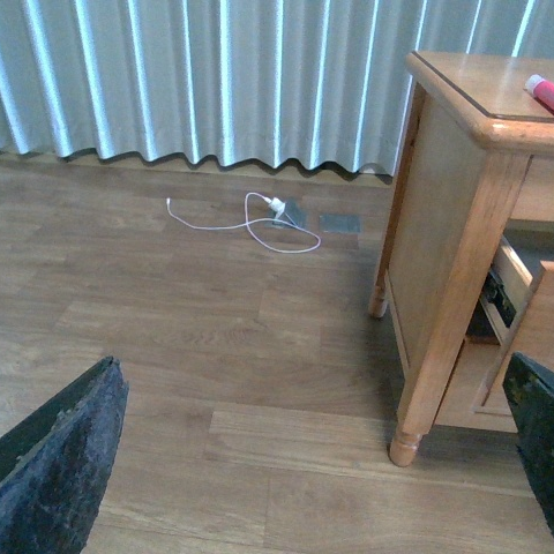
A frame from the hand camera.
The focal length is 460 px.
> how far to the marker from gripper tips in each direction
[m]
right: 0.249 metres; up: 0.009 metres; forward: 0.358 metres
